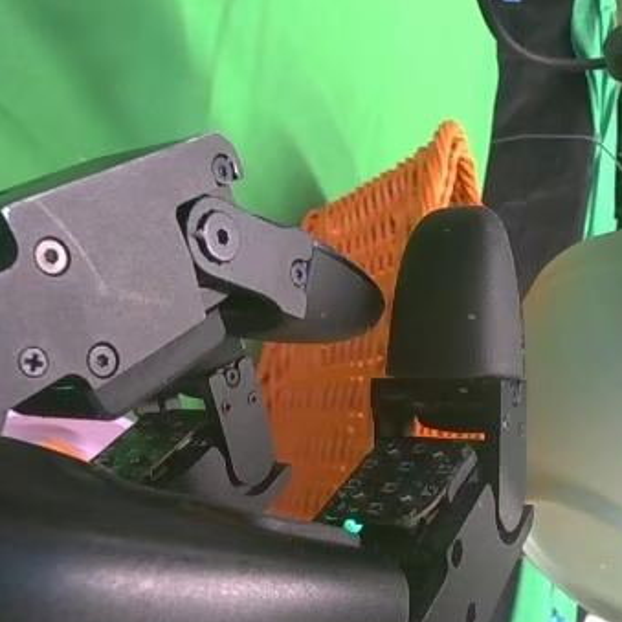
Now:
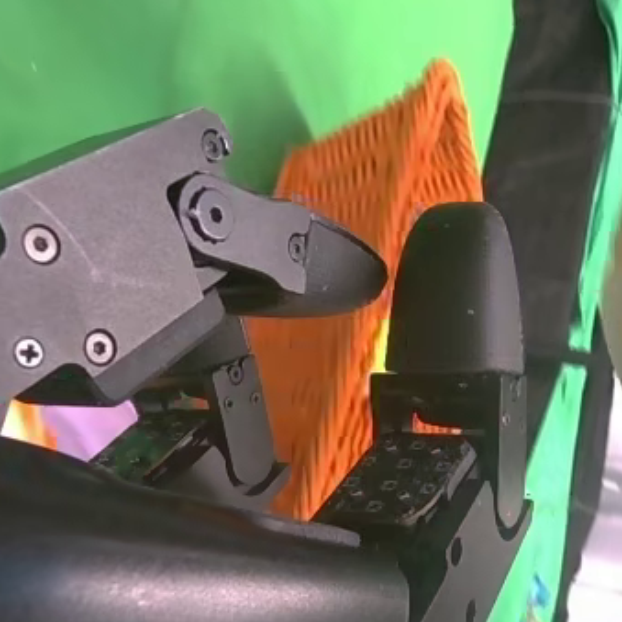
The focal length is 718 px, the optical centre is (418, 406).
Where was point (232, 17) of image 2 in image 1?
[251, 94]
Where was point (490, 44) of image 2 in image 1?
[479, 95]
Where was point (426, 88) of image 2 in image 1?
[439, 149]
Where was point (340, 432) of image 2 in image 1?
hidden
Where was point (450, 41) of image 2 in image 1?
[443, 95]
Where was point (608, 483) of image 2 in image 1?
hidden
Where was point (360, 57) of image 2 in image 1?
[364, 119]
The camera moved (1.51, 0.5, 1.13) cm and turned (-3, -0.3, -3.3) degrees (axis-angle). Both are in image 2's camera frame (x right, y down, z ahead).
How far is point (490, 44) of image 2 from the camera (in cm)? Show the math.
Match in image 1: (479, 95)
Lens distortion: small
Without the rotation = (479, 95) rotated by (3, 0.3, 3.3) degrees = (504, 53)
Disparity in x = 504 - 490 = 14 px
Pixels from centre = 504 - 418 = 86 px
Depth = (focal length × move right - pixels from centre × move ahead) / disparity = (718 × 1.51 - 86 × 1.13) / 14 = (1084.18 - 97.18) / 14 = 987 / 14 = 70.5 cm
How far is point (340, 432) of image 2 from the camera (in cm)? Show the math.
Match in image 1: hidden, so can't triangulate
Estimated depth ≈ 25.4 cm
